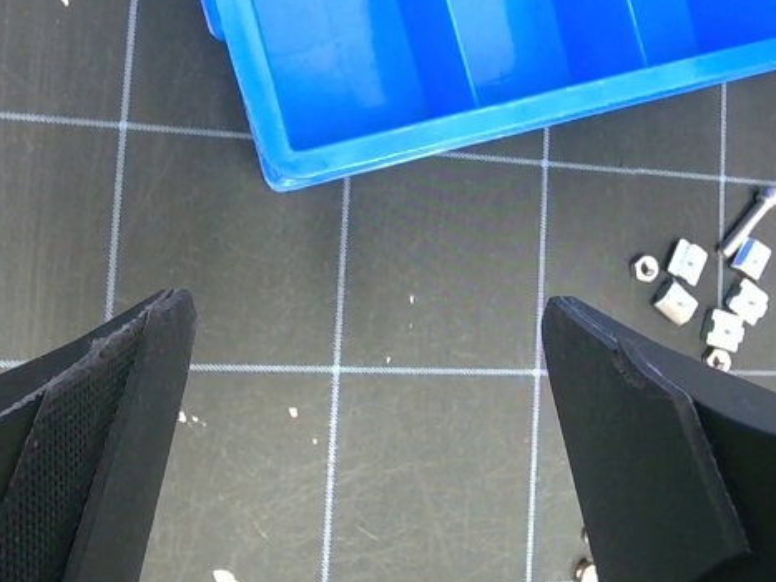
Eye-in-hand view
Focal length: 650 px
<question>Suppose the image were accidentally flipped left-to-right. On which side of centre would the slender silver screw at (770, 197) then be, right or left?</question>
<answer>left</answer>
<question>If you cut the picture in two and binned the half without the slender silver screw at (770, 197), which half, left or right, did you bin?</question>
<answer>left</answer>
